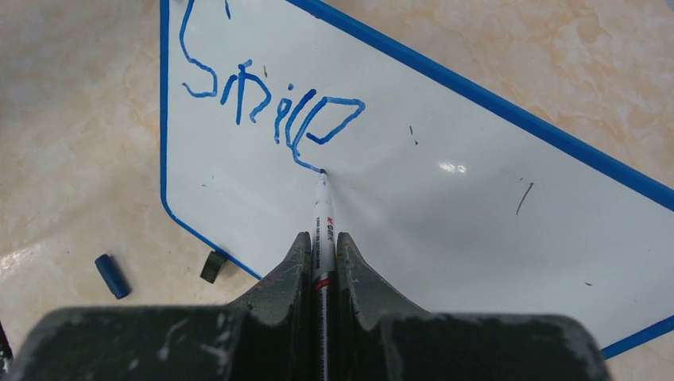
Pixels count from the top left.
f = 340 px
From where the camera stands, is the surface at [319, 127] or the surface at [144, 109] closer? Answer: the surface at [319, 127]
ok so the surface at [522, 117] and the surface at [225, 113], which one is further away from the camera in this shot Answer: the surface at [225, 113]
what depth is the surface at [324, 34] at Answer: 15.9 cm
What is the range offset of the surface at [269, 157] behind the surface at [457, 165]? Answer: 4.8 cm
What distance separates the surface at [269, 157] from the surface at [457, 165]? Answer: 11.2 cm
